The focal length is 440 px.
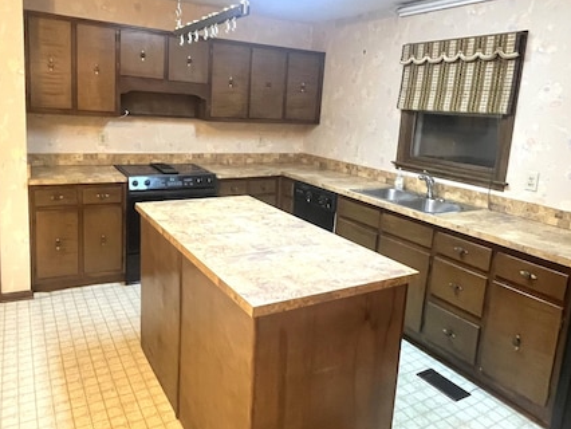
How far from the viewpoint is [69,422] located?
2.16 meters

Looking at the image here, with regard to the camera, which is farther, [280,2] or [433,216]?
[280,2]

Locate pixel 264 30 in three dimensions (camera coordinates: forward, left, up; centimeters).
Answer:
(443, 22, 192)

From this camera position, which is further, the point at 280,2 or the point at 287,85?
the point at 287,85

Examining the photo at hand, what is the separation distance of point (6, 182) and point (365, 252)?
264 cm

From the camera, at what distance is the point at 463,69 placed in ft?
10.3

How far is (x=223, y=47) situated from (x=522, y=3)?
2461 mm

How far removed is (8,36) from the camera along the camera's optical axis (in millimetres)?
2866

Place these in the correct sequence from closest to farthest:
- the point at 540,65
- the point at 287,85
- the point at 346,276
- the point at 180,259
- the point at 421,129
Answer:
the point at 346,276
the point at 180,259
the point at 540,65
the point at 421,129
the point at 287,85

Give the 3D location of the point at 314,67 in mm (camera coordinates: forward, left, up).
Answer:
(4544, -304, 1557)

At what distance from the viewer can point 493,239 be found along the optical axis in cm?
246

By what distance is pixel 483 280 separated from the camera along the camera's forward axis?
8.40 ft

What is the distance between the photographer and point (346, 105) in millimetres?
4335

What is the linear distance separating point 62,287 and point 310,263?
2618mm

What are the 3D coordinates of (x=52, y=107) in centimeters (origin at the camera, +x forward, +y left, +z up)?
(341, 184, 85)

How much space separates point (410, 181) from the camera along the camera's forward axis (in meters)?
3.67

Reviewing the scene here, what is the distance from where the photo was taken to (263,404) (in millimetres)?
1550

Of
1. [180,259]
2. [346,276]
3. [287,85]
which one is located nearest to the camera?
[346,276]

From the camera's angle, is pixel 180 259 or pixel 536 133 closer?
pixel 180 259

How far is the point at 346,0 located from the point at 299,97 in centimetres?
122

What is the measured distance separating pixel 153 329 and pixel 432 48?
2.81 m

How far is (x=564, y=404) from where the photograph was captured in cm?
198

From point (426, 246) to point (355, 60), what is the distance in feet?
7.03
